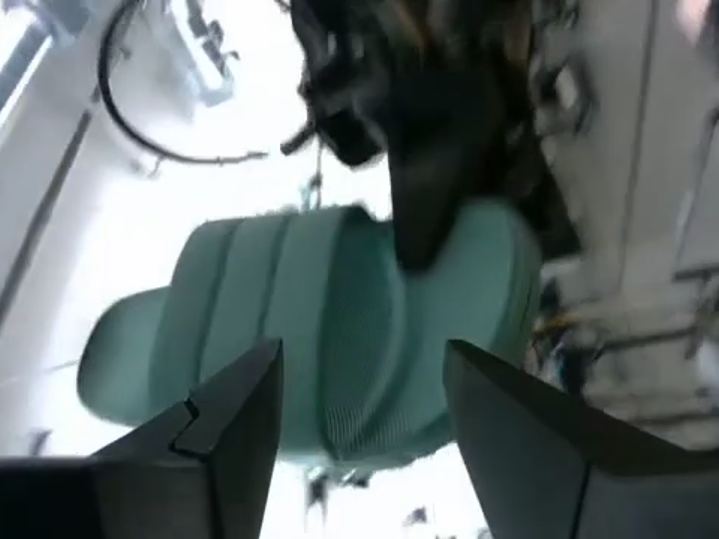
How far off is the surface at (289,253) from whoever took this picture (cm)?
18 cm.
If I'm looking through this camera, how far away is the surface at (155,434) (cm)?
6 cm.
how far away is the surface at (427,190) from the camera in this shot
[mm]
186 mm.
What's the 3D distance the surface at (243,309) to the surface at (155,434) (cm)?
12 cm.
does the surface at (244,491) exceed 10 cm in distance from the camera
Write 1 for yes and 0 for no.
0
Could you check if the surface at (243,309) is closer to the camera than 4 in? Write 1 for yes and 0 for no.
0
